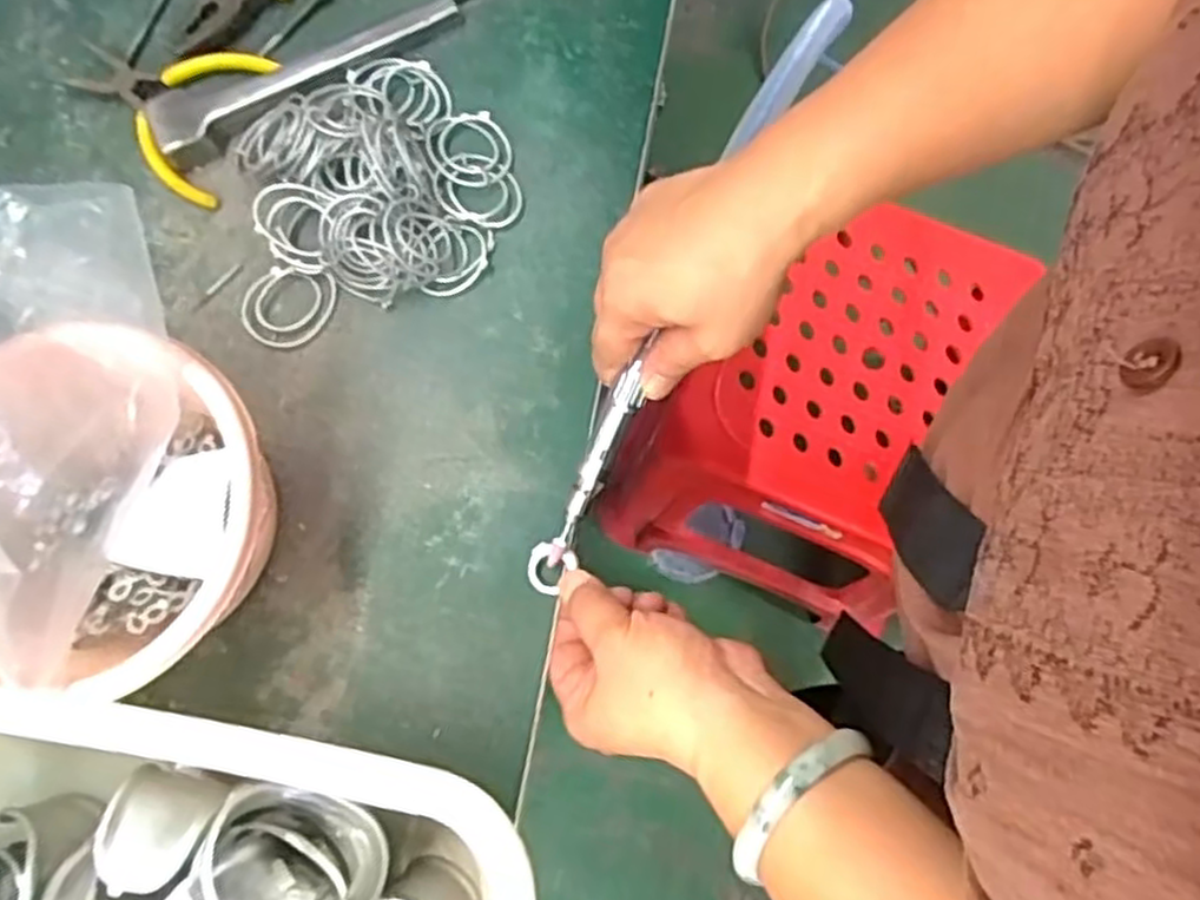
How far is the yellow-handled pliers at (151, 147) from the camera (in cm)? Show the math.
Opposite edges: (112, 65), (280, 65)
Physical span across the view ≈ 8.9 cm
Span in the image = 280 - 112 = 168 px
Focal length ≈ 870 px
Depth = focal length · physical span / span in the image = 870 · 8.9 / 168 = 46.1 cm
